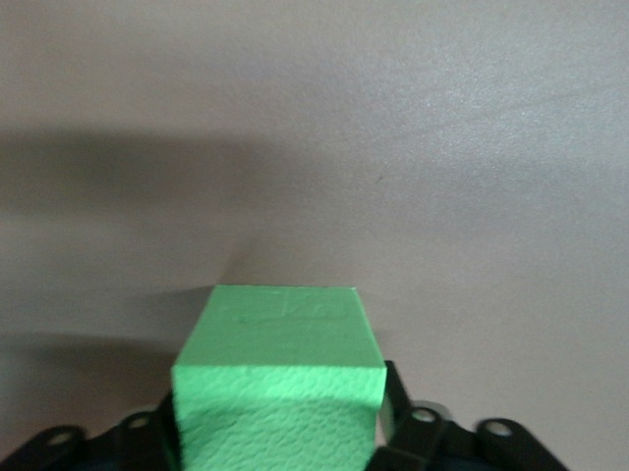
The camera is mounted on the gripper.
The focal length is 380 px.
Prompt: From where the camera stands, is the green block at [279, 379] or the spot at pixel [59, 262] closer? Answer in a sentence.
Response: Weighing the green block at [279, 379] against the spot at pixel [59, 262] for camera distance, the nearer is the green block at [279, 379].

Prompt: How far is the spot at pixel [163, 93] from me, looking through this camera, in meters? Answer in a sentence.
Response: In camera coordinates, the spot at pixel [163, 93] has a depth of 0.143 m.

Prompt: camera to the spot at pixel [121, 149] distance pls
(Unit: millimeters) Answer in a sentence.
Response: The spot at pixel [121, 149] sits 148 mm from the camera.

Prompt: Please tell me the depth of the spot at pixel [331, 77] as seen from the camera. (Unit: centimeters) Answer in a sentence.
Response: From the lens, the spot at pixel [331, 77] is about 14.5 cm away.

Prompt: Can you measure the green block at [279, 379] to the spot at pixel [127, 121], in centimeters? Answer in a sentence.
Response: The segment joining the green block at [279, 379] and the spot at pixel [127, 121] has a length of 11.2 cm.

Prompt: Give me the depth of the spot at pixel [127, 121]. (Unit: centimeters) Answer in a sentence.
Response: The depth of the spot at pixel [127, 121] is 14.5 cm.

